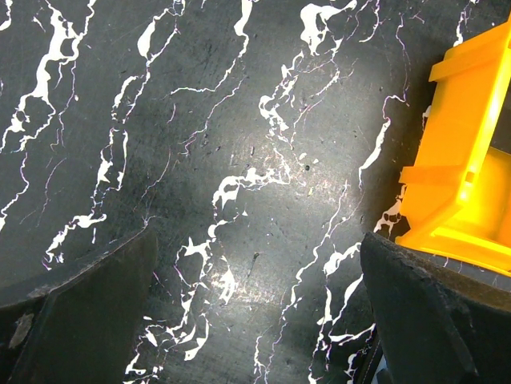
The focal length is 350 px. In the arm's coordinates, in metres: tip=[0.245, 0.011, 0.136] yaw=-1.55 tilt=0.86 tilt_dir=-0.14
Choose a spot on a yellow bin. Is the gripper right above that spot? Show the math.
Yellow bin: pixel (504, 212)
Where the gripper would land: (228, 212)
Offset right in the picture ≈ 0.247 m
Offset up in the picture ≈ -0.002 m
Picture right, in the arm's axes = (cos(yaw), sin(yaw)) = (cos(-1.55), sin(-1.55)) = (0.021, -1.000)
Picture up, in the arm's axes = (-sin(yaw), cos(yaw)) = (1.000, 0.021)
Move = offset right · picture right + offset up · picture up = 0.247 · (0.021, -1.000) + (-0.002) · (1.000, 0.021) = (0.003, -0.247) m
New position = tip + move = (0.245, 0.011) + (0.003, -0.247) = (0.248, -0.236) m
Distance to move = √(0.003² + (-0.247)²) = 0.247 m
Lined up (within 0.02 m)? 0.247 ≥ 0.02, so no
